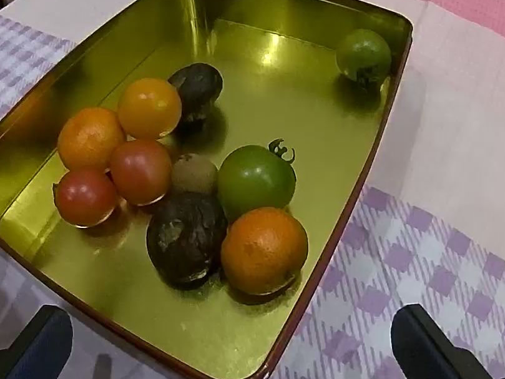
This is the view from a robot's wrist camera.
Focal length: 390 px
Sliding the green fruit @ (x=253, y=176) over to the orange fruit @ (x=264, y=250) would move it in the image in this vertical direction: down.
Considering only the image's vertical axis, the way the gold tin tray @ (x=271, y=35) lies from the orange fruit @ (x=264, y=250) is up.
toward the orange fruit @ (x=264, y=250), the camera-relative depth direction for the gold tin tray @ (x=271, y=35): closer
